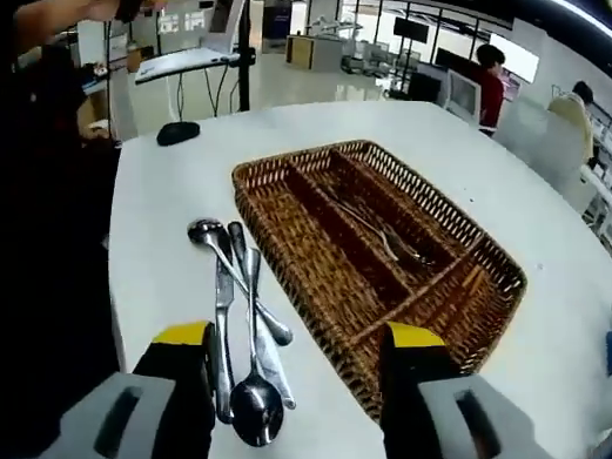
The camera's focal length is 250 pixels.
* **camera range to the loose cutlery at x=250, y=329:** 8.5 inches
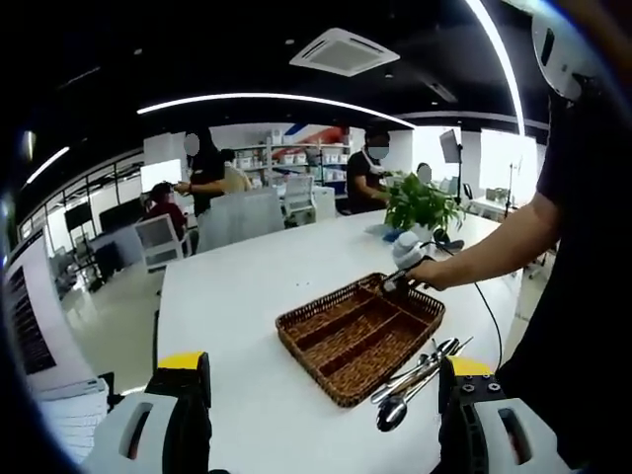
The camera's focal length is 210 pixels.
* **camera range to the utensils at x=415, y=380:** 13.1 inches
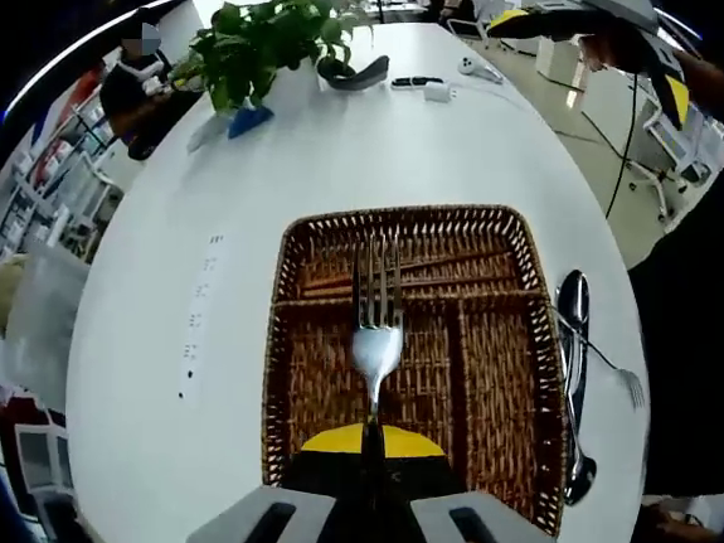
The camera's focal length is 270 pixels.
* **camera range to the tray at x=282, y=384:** 8.9 inches
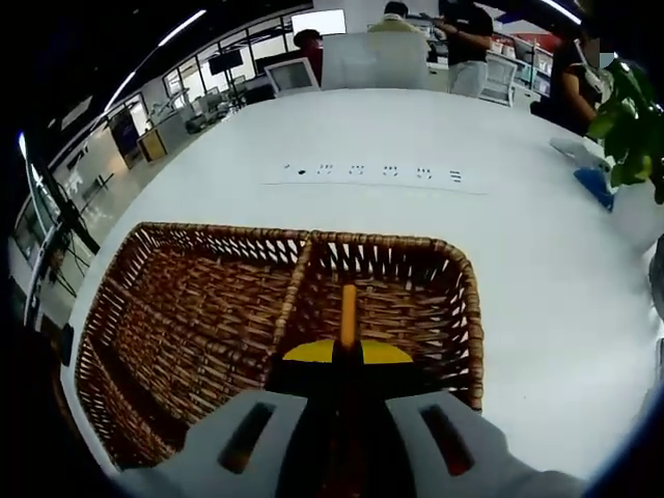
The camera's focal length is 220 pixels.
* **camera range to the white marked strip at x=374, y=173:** 10.4 inches
